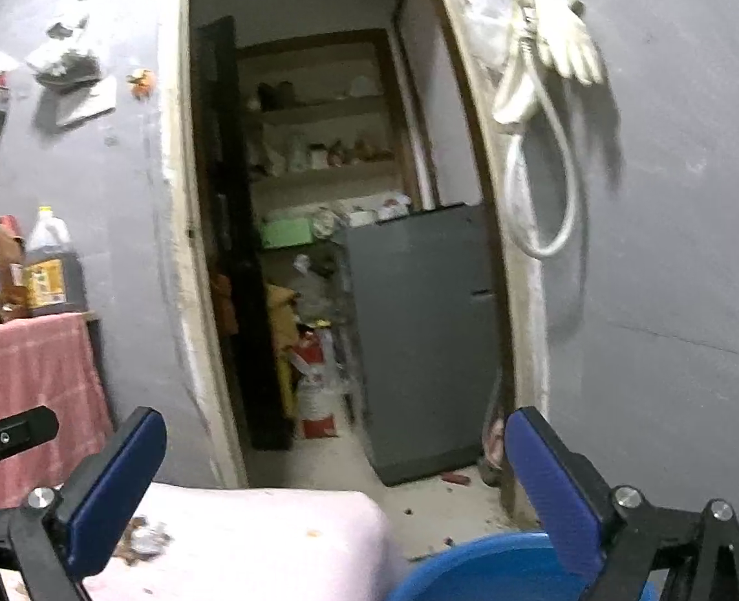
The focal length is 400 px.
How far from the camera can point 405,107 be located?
1938mm

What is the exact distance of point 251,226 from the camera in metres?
1.597

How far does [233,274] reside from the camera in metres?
1.579

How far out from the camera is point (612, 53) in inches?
19.59

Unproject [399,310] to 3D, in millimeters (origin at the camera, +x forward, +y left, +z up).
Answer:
(1163, -89, -28)

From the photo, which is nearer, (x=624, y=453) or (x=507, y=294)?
(x=624, y=453)

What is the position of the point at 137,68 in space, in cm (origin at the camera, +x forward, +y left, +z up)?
(69.0, 52.4, 54.3)

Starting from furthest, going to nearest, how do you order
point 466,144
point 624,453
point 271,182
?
1. point 271,182
2. point 466,144
3. point 624,453

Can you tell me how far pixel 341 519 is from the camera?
0.342m

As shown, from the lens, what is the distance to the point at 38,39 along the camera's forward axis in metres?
0.627

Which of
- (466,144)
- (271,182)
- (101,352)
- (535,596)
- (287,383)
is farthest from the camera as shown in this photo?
(271,182)

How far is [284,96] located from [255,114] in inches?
7.94

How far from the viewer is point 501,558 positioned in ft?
1.262

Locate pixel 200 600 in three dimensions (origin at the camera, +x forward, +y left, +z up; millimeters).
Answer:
(225, 125, -237)

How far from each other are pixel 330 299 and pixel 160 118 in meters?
1.176

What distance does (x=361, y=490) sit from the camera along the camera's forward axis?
1.241 metres

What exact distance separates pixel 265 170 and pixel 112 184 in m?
1.347

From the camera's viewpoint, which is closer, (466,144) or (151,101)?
(151,101)

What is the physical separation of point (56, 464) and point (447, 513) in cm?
100.8

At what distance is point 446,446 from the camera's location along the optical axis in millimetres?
1225

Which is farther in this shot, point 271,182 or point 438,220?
point 271,182

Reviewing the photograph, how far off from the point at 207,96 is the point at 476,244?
1.304m

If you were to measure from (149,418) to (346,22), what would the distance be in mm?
2398
